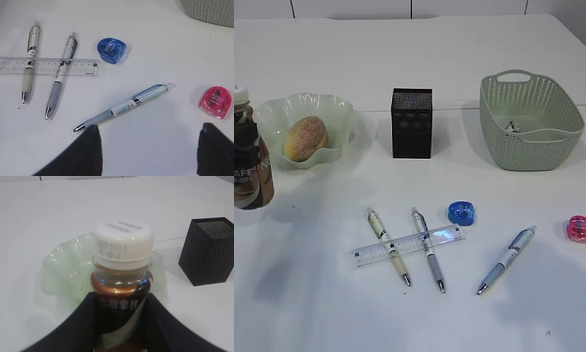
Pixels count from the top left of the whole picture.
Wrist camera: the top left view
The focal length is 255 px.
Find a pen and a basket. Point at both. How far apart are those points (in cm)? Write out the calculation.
Pen: at (123, 107), depth ~ 34.7 cm
Basket: at (227, 1), depth ~ 35.4 cm
Gap across the image ~ 20.4 cm
Depth gap = 35.4 - 34.7 = 0.7 cm
Total distance = sqrt(gap across the image**2 + depth gap**2) = sqrt(20.4**2 + 0.7**2) = 20.4 cm
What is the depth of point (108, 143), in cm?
33.4
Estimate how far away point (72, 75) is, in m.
0.38
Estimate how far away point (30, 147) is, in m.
0.34
